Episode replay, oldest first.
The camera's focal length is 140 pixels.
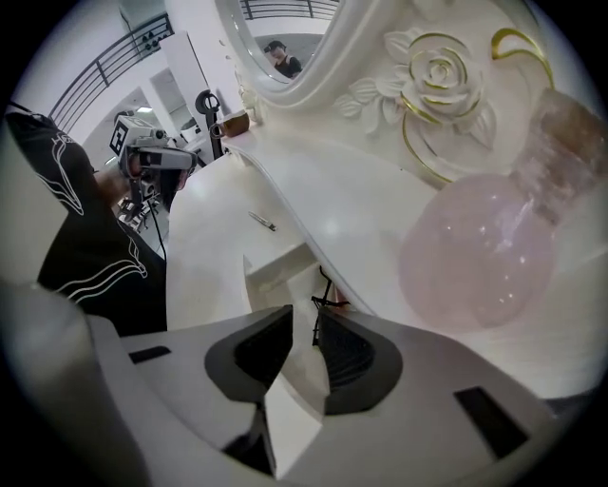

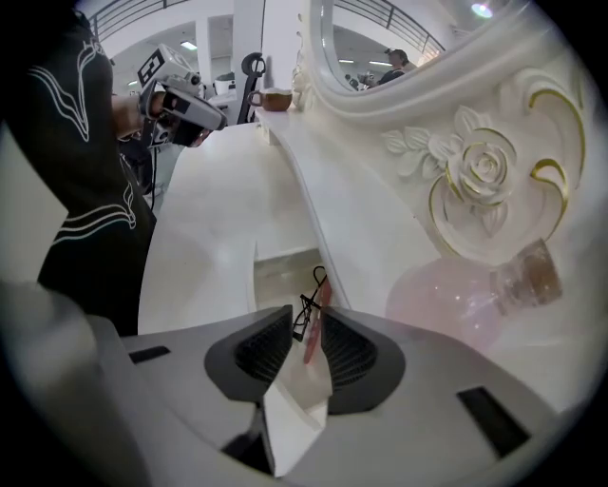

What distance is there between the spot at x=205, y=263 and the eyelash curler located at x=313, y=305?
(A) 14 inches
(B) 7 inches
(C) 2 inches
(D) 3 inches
(B) 7 inches
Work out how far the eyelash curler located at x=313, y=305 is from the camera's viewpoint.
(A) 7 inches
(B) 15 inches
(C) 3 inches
(A) 7 inches
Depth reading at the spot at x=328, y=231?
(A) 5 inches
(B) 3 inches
(A) 5 inches
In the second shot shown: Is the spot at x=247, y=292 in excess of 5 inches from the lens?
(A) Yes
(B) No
(A) Yes
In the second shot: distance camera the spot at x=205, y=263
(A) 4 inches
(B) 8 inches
(B) 8 inches
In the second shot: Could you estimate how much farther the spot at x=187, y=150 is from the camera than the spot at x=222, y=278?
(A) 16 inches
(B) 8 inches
(B) 8 inches
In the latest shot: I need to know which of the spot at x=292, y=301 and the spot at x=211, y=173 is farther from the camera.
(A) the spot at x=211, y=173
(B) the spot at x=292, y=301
(A) the spot at x=211, y=173
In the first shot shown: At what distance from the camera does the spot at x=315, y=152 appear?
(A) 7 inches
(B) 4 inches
(A) 7 inches
